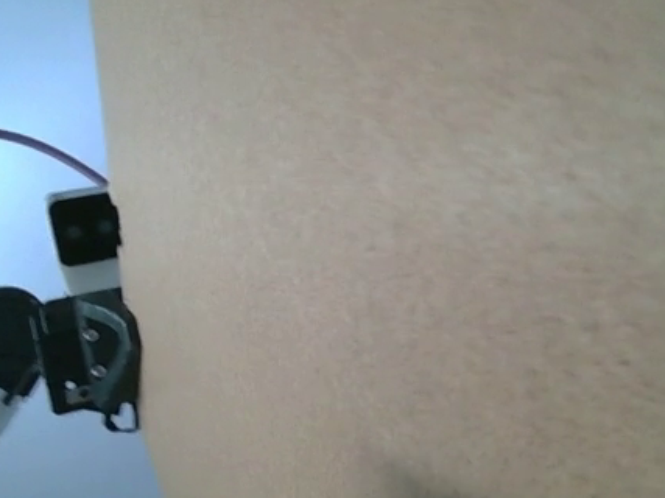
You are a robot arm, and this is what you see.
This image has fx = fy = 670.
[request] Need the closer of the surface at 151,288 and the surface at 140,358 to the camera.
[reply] surface at 151,288
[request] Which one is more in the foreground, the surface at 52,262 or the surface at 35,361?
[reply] surface at 35,361
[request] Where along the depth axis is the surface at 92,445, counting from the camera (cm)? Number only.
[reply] 70.7
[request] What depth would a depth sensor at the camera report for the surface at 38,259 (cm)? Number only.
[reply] 69.2
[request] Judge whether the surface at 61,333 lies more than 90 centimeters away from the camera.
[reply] No
